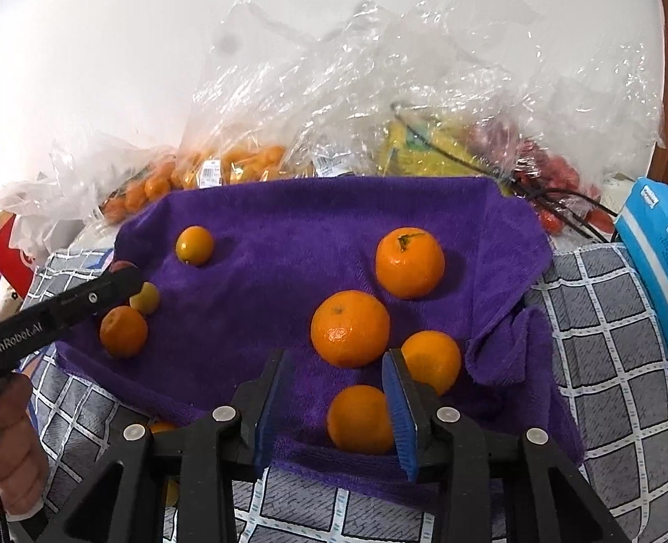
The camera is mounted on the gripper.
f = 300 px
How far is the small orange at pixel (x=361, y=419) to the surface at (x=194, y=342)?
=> 13.2 centimeters.
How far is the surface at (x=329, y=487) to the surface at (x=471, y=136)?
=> 26.9 centimeters.
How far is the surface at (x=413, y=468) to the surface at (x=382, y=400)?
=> 6.1 centimeters.
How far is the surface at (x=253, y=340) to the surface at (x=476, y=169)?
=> 22.3 centimeters.
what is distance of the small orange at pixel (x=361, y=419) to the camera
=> 11.5 centimeters.
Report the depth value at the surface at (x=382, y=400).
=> 12.0 centimeters.
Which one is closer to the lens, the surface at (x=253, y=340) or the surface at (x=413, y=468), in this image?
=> The surface at (x=413, y=468).
